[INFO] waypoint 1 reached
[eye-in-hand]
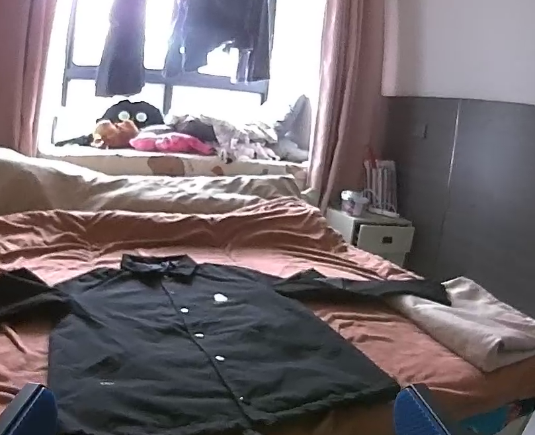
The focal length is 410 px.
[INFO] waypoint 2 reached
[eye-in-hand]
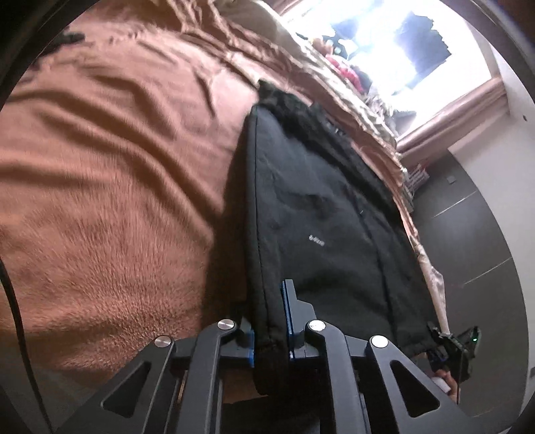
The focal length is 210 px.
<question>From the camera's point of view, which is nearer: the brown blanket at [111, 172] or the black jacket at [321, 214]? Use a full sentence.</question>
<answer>Comparing the brown blanket at [111, 172] and the black jacket at [321, 214], the smaller distance from the camera belongs to the brown blanket.</answer>
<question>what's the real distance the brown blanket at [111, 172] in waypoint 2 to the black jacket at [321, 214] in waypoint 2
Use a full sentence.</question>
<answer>The estimated distance from the black jacket at [321, 214] in waypoint 2 to the brown blanket at [111, 172] in waypoint 2 is 0.219 m.</answer>
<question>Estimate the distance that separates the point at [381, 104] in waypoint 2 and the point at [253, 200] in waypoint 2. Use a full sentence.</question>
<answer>Going straight from the point at [381, 104] in waypoint 2 to the point at [253, 200] in waypoint 2 covers 2.077 m.</answer>
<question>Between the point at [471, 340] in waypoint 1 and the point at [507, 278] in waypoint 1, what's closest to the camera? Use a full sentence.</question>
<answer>Of the point at [471, 340] in waypoint 1 and the point at [507, 278] in waypoint 1, nearest the camera position is the point at [471, 340] in waypoint 1.</answer>
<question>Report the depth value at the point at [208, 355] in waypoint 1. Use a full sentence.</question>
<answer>The point at [208, 355] in waypoint 1 has a depth from the camera of 0.586 m.</answer>
